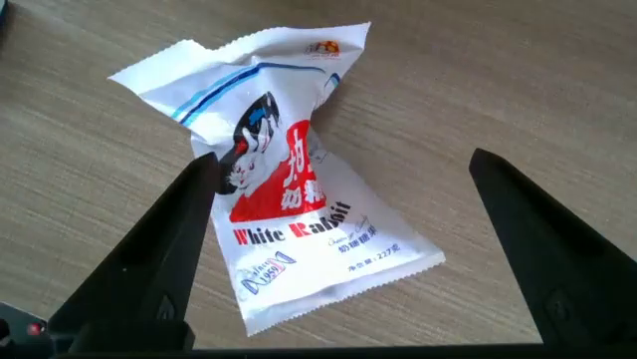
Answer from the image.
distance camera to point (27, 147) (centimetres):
23
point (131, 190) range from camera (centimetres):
23
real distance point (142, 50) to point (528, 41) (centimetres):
27
